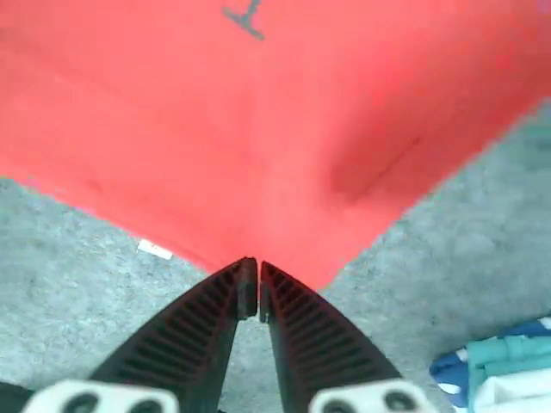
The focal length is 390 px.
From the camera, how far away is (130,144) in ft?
0.59

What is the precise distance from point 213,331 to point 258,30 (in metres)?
0.12

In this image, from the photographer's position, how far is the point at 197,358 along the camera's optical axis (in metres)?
0.09

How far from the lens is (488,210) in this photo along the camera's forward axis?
19.2cm

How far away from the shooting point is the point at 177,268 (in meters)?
0.22

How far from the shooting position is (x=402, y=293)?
0.719ft

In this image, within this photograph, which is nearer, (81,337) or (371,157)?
(371,157)

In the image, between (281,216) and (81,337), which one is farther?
(81,337)

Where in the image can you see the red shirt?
[259,120]

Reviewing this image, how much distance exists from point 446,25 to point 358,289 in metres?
0.14

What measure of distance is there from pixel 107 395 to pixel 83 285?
17.6 cm

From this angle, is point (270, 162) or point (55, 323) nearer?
point (270, 162)

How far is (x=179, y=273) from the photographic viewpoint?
22.0 centimetres

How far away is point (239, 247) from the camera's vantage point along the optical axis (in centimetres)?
21.0

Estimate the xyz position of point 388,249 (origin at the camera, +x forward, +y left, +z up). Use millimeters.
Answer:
(205, -61, -25)

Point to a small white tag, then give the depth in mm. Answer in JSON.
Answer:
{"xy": [156, 249], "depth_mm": 213}

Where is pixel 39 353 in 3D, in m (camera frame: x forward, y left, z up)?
(0.258, 0.153, -0.099)

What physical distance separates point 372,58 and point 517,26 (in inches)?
2.10

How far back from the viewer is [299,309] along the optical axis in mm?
106
